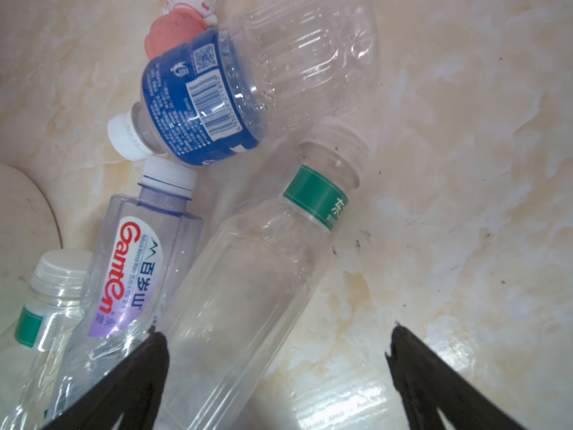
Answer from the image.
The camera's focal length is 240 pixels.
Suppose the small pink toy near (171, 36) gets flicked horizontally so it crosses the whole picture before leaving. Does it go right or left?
right
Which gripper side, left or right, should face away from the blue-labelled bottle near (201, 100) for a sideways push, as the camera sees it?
right
